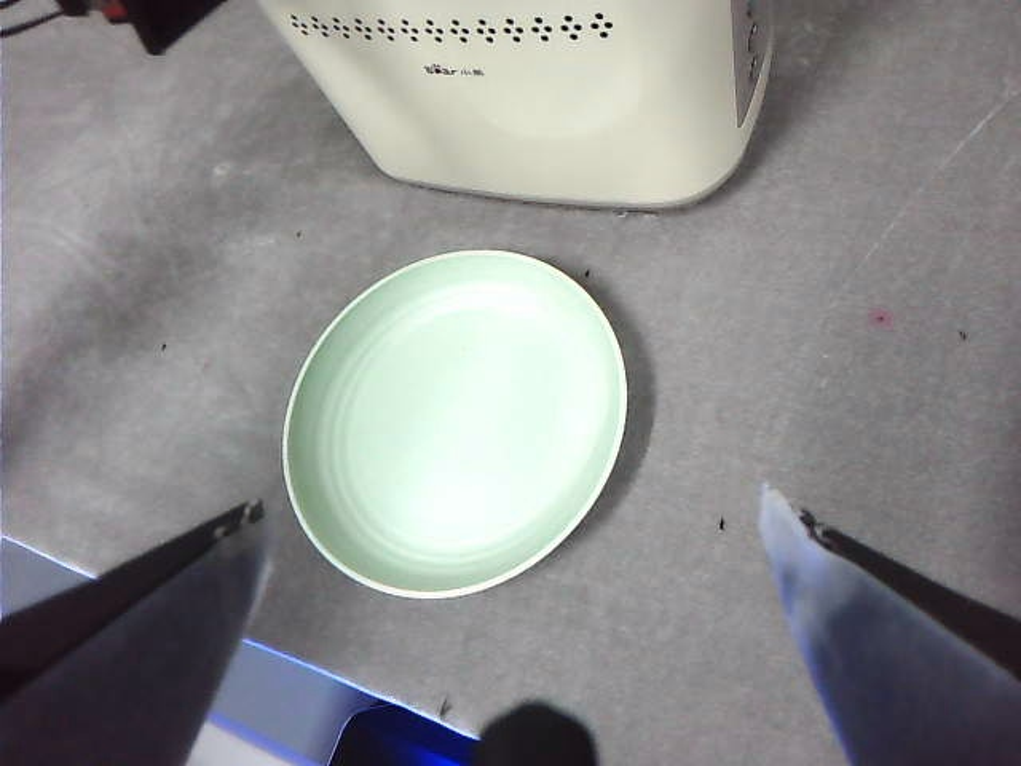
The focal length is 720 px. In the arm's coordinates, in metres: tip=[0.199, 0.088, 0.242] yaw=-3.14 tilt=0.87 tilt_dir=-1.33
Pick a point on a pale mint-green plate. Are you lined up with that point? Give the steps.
Pale mint-green plate: at (458, 418)
Where the gripper would land, going straight down: (652, 659)
Error right in the picture: about -0.101 m
Error up in the picture: about 0.128 m
Picture right, in the arm's axes = (cos(yaw), sin(yaw)) = (cos(-3.14), sin(-3.14)) = (-1.000, -0.002)
Picture up, in the arm's axes = (-sin(yaw), cos(yaw)) = (0.002, -1.000)
Move = error right * picture right + error up * picture up = -0.101 * (-1.000, -0.002) + 0.128 * (0.002, -1.000) = (0.101, -0.128) m
Target = tip + move = (0.199, 0.088) + (0.101, -0.128) = (0.300, -0.040) m
Length of the move = sqrt(0.101^2 + (-0.128)^2) = 0.163 m
Lined up (within 0.02 m)? 0.163 >= 0.02, so no
